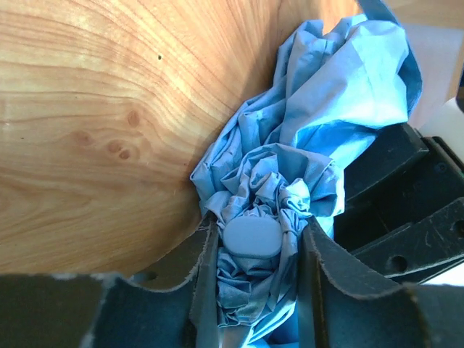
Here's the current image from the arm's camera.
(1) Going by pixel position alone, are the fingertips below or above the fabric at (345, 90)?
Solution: below
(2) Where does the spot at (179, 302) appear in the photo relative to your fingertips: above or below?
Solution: below
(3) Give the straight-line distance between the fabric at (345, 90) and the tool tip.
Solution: approx. 2.8 inches
